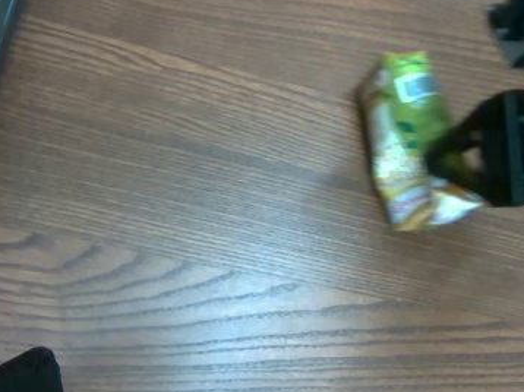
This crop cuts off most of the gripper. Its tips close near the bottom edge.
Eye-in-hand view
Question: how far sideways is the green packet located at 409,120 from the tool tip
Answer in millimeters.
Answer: right by 81 millimeters

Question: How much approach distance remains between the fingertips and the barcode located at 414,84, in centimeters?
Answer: 30.2 centimeters

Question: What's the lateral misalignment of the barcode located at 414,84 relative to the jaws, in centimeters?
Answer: right by 8.8 centimeters

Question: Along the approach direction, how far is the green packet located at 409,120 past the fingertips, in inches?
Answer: 11.1 inches

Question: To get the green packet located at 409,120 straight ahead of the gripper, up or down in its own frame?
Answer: down

